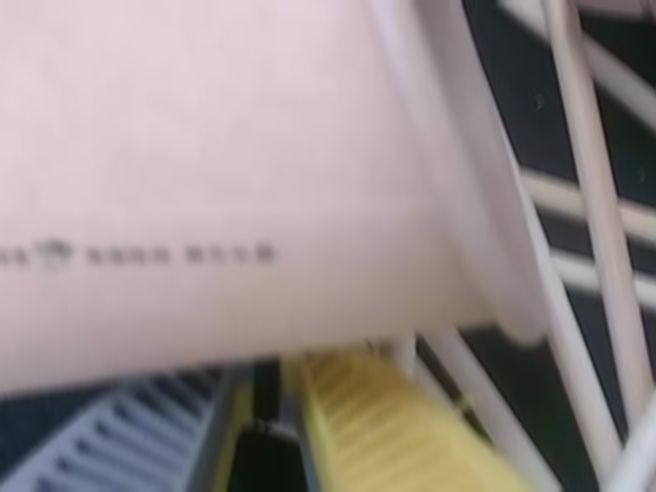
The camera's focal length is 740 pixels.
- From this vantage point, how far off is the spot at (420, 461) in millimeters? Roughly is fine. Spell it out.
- Eighty-eight millimetres.
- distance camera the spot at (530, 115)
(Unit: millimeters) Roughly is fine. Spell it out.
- One hundred forty-one millimetres.
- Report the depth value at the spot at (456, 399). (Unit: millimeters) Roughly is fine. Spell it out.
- One hundred forty-five millimetres.
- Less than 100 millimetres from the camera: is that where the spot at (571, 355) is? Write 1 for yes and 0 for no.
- 0
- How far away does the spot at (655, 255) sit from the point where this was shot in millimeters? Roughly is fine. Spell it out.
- One hundred forty-one millimetres.
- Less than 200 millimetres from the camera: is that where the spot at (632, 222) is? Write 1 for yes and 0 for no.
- 1
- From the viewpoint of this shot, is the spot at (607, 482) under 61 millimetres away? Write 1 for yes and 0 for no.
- 0
